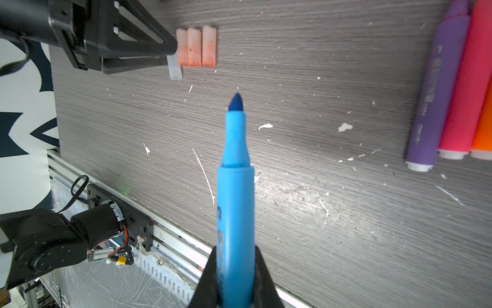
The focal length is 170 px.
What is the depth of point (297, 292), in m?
0.21
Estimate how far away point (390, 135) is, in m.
0.15
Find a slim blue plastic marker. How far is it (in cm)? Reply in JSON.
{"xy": [234, 172], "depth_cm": 6.3}
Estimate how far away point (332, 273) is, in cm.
18.7
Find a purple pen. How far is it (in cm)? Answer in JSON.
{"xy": [438, 92], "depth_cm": 12.0}
